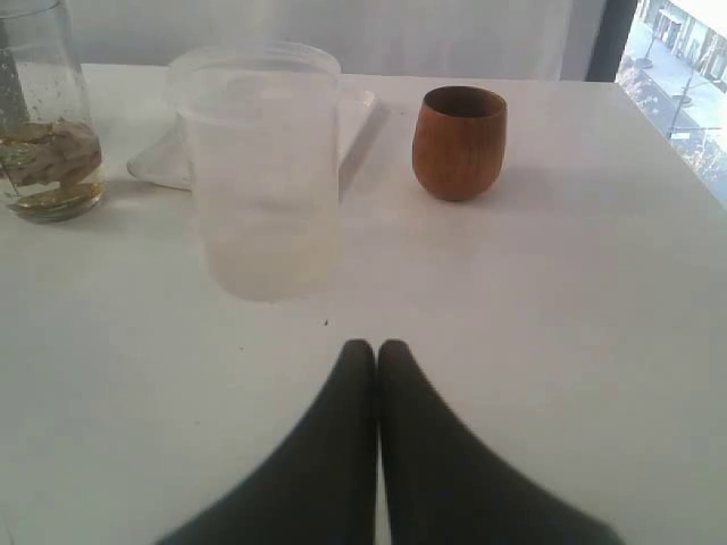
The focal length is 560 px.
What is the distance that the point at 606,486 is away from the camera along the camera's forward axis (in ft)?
0.888

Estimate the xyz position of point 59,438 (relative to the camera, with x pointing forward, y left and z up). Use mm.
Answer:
(285, 152, -96)

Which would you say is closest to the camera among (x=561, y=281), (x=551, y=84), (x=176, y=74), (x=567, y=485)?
(x=567, y=485)

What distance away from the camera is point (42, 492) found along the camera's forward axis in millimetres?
262

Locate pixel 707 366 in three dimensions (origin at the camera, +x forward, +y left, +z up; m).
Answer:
(0.334, -0.204, -0.069)

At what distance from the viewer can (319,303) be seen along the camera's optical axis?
37.1 cm

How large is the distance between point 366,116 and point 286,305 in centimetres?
29.6

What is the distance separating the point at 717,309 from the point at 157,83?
2.022ft

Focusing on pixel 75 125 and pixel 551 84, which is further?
pixel 551 84

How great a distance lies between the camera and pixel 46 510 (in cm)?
25.5

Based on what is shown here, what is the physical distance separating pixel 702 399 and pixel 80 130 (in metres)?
0.445

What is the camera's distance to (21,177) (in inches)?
16.09

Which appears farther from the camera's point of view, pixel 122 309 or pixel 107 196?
pixel 107 196

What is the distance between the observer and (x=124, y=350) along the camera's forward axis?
334 millimetres

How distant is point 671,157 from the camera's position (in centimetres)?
54.7

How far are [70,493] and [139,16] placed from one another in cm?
63.5

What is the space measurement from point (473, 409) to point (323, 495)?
0.844 ft

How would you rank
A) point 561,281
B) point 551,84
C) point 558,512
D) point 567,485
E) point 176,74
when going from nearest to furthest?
point 558,512, point 567,485, point 176,74, point 561,281, point 551,84

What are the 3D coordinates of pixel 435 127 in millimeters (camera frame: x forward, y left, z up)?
(431, -56, 93)

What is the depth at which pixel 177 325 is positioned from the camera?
351 mm

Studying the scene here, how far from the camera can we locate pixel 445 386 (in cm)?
31.7

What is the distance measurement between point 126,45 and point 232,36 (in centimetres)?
14.2

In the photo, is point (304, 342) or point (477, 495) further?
point (304, 342)
